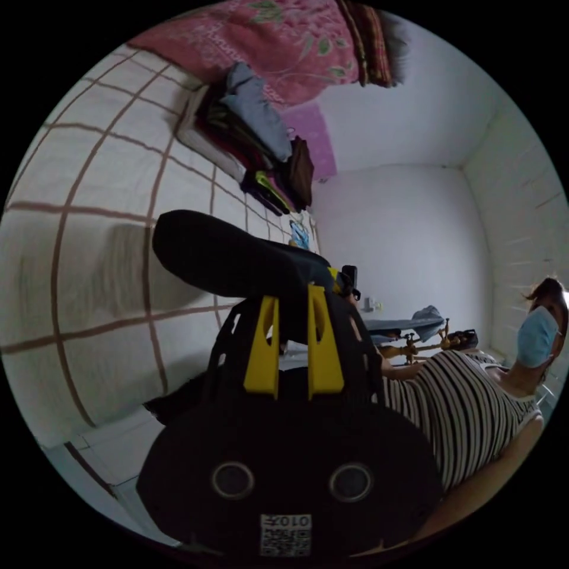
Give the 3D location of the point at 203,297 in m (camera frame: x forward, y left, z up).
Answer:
(0.419, 0.224, -0.021)

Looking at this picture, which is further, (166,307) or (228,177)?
(228,177)

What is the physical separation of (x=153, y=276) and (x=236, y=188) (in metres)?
0.52

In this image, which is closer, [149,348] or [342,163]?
[149,348]

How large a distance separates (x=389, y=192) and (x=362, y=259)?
1037mm

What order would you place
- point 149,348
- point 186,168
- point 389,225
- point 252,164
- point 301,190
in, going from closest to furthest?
point 149,348 → point 186,168 → point 252,164 → point 301,190 → point 389,225

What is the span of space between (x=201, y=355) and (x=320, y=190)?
241.7 cm

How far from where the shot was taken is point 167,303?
31.7 centimetres

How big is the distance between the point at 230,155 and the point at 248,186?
6.77 inches

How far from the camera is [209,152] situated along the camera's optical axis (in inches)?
16.26

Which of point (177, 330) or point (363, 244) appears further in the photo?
point (363, 244)

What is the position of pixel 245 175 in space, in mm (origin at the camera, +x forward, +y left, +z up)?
(610, 176, 496)

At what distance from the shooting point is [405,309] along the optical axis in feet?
5.58

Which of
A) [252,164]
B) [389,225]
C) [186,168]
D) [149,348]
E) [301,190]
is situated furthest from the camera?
[389,225]

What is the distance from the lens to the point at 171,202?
335 millimetres

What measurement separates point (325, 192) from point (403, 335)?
2.00 metres

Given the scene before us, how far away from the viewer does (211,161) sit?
46.1 centimetres

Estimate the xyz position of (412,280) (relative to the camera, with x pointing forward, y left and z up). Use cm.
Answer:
(167.5, -151.9, 11.6)

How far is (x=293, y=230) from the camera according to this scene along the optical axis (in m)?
1.21

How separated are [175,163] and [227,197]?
247mm

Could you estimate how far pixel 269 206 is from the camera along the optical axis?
2.809 feet

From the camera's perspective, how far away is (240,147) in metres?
0.42

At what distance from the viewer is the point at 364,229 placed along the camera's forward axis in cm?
188.8
